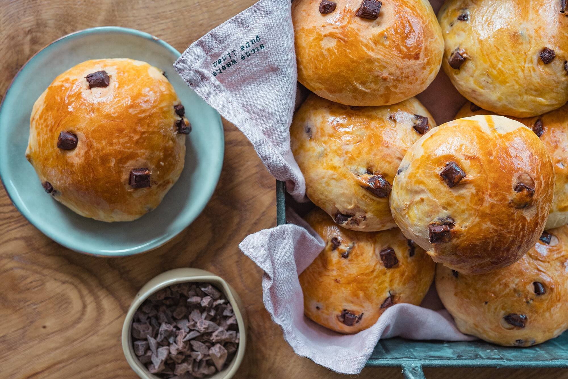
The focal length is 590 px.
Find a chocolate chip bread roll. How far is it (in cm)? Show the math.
Location: (474, 193)
Edges: (402, 231), (547, 152)
Size in pixels = √((547 − 402)² + (231 − 152)²) = 165 px
Actual size ≈ 8.4 cm
Distance from the camera = focal length × actual size ÷ size in pixels = 590 × 8.4 ÷ 165 = 30.0 cm
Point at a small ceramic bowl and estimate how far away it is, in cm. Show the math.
Location: (179, 279)
Edges: (124, 321), (243, 311)
Size in pixels = √((243 − 124)² + (321 − 311)²) = 119 px
Actual size ≈ 7.5 cm
Distance from the camera = focal length × actual size ÷ size in pixels = 590 × 7.5 ÷ 119 = 37.2 cm
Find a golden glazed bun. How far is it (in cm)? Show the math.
Location: (108, 139)
Edges: (87, 216), (130, 59)
Size in pixels = √((130 − 87)² + (216 − 59)²) = 163 px
Actual size ≈ 9.7 cm
Distance from the camera = focal length × actual size ÷ size in pixels = 590 × 9.7 ÷ 163 = 35.1 cm
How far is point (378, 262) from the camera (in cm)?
35.3
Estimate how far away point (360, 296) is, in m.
0.351
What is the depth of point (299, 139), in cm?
34.6
